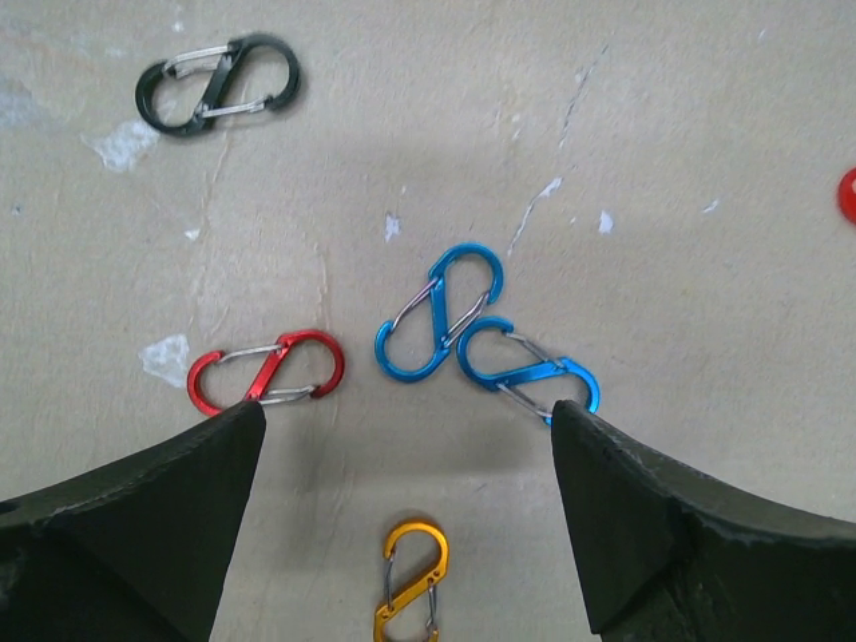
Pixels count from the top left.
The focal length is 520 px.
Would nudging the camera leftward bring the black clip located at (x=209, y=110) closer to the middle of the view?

yes

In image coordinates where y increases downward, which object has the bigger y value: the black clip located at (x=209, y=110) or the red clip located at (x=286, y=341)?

the red clip

